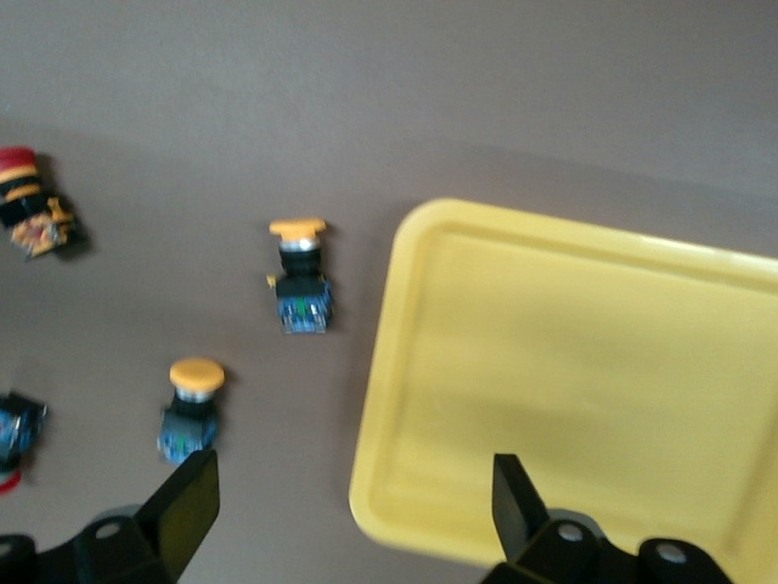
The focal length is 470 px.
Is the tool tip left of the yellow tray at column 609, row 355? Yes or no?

yes

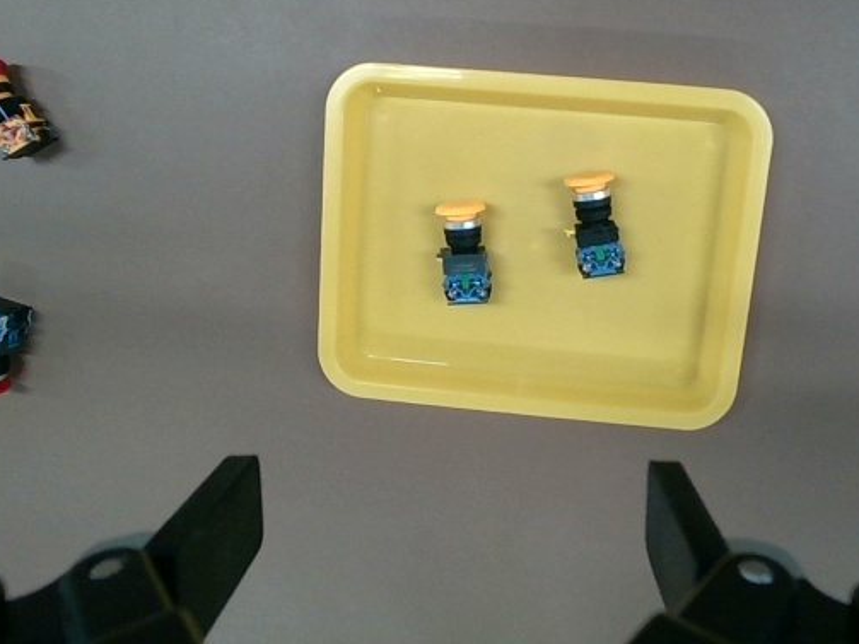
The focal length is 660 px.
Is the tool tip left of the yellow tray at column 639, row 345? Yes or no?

yes

